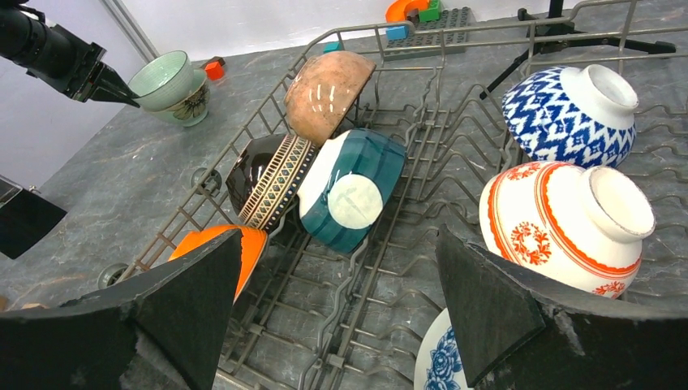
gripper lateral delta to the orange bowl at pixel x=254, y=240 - left by 71 mm
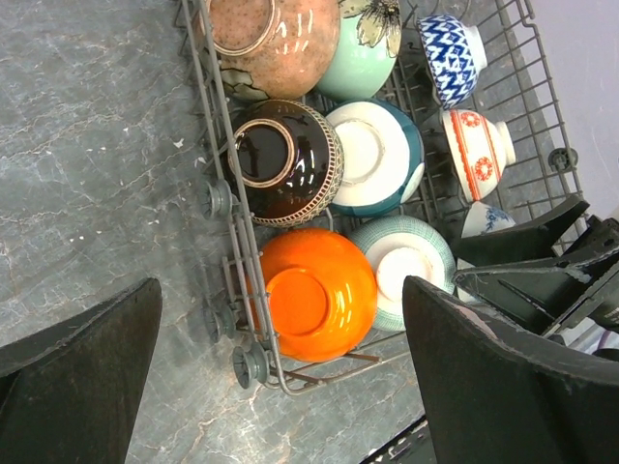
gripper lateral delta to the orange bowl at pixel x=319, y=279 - right by 29 mm
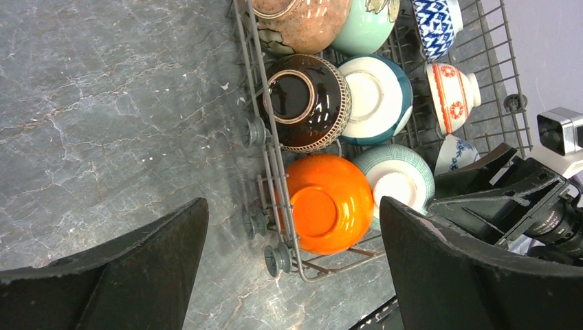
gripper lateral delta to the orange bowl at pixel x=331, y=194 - right by 37 mm
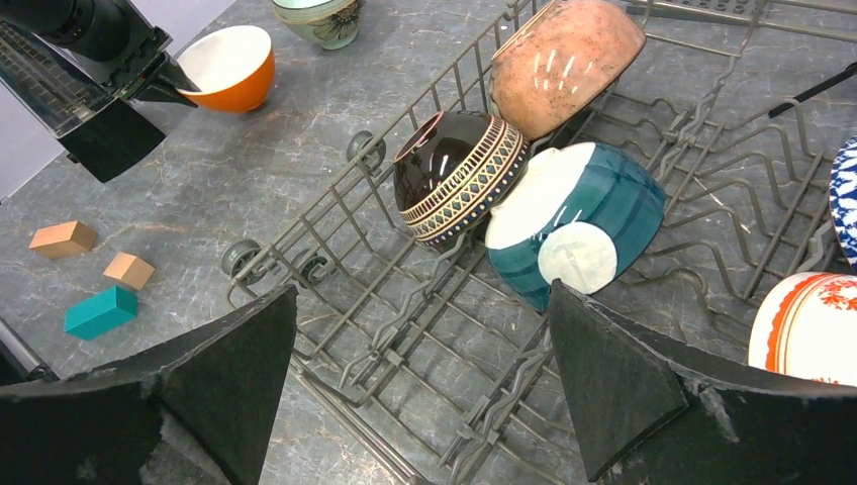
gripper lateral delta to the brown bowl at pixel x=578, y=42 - right by 105 mm
